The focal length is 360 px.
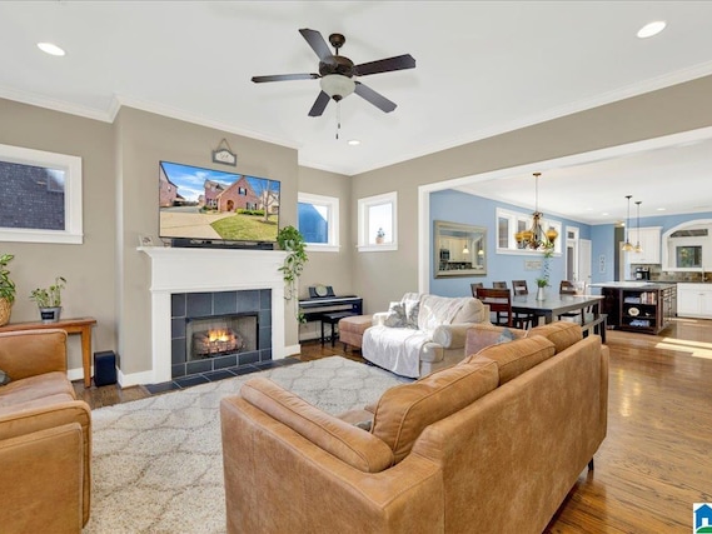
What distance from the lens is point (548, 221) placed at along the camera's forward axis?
30.4ft

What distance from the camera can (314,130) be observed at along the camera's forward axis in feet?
14.8

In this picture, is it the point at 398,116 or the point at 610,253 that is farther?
the point at 610,253

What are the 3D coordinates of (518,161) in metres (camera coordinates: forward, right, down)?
(4.07, 1.87, -1.21)

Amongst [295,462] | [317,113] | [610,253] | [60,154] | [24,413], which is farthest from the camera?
[610,253]

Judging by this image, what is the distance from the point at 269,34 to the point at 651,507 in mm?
3769

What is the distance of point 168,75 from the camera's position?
130 inches

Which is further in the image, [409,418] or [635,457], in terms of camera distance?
[635,457]

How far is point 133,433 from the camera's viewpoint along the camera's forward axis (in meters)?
2.76

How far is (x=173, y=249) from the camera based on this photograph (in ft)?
12.8

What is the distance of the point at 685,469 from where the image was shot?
211cm

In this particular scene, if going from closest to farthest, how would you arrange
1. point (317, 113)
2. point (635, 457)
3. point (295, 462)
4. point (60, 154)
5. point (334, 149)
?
point (295, 462), point (635, 457), point (317, 113), point (60, 154), point (334, 149)

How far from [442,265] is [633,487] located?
170 inches

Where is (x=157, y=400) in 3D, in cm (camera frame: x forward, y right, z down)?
(340, -182, 123)

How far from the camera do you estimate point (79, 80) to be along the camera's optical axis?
3437 mm

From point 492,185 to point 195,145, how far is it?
4.88m

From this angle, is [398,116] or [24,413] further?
[398,116]

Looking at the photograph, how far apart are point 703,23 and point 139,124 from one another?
4.86 m

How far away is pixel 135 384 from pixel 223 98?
3065 mm

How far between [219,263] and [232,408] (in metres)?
3.06

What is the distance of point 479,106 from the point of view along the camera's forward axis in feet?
12.3

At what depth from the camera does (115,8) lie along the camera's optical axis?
245 cm

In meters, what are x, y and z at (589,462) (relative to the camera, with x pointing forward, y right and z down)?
(2.19, 1.46, 1.22)
